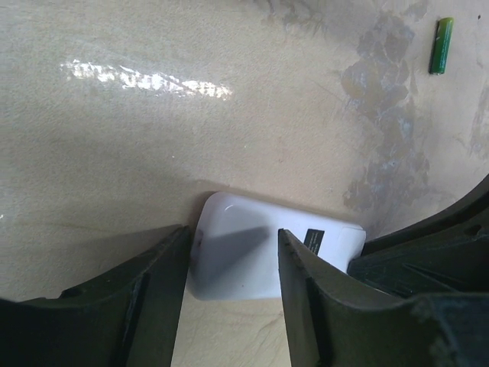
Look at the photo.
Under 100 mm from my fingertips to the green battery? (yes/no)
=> No.
